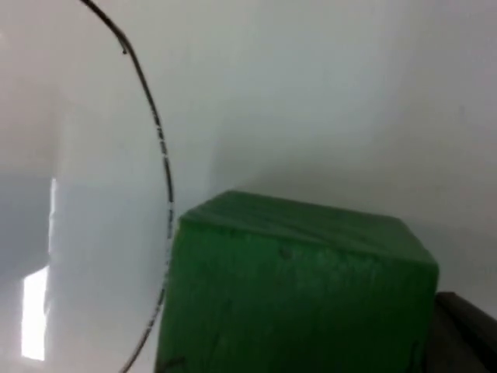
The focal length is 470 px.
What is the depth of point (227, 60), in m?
0.138
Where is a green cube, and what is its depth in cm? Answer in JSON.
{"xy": [283, 285], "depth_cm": 10.1}
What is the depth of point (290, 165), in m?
0.138
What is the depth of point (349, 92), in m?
0.133
